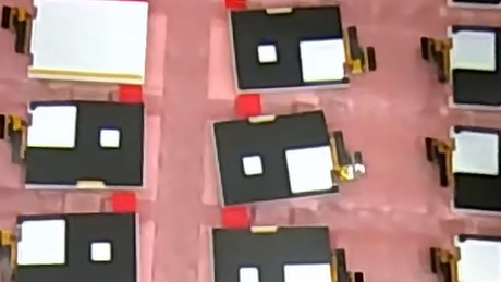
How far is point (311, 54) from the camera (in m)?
0.33
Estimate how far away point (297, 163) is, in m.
0.32
